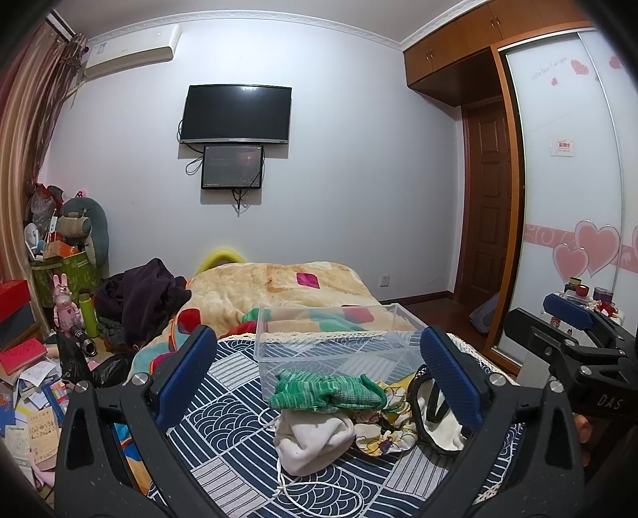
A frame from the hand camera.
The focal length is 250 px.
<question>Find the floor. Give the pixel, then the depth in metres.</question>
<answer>(x=438, y=316), 1.91 m</answer>
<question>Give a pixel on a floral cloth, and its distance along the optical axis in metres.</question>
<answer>(x=382, y=434), 0.20 m</answer>
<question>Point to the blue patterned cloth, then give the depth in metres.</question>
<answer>(x=223, y=450), 0.18 m</answer>
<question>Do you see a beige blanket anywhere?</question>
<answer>yes</answer>
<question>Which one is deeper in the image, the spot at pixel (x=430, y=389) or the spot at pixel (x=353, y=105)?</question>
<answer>spot at pixel (x=353, y=105)</answer>
